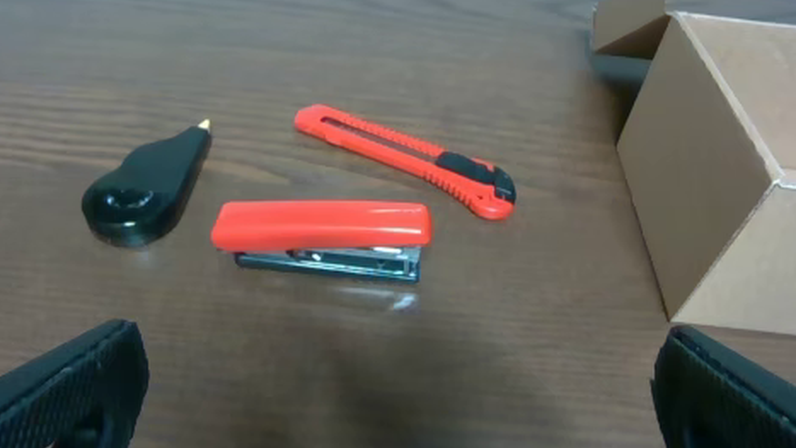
Scanning the photo from the right edge inward, does the red box cutter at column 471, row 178 show up later than the red stapler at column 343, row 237? no
Suppose the red box cutter stays put and the red stapler is blown away from it. Would the red stapler drift to the right in the photo? no
